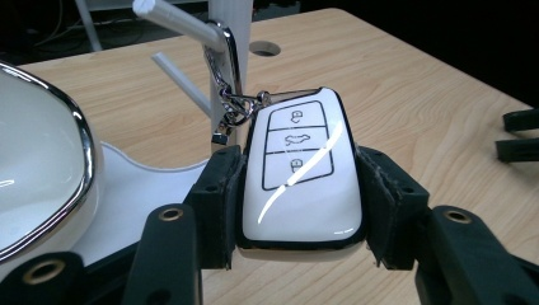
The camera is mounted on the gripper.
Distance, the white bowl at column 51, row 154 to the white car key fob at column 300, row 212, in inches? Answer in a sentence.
The direct distance between the white bowl at column 51, row 154 and the white car key fob at column 300, row 212 works out to 7.3 inches.

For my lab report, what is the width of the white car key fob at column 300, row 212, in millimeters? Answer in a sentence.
For the white car key fob at column 300, row 212, the width is 37 millimeters.

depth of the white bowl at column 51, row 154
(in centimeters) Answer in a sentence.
Along the camera's viewing axis, the white bowl at column 51, row 154 is 18.4 centimeters out.

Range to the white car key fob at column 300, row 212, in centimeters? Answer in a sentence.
In camera coordinates, the white car key fob at column 300, row 212 has a depth of 8.4 centimeters.

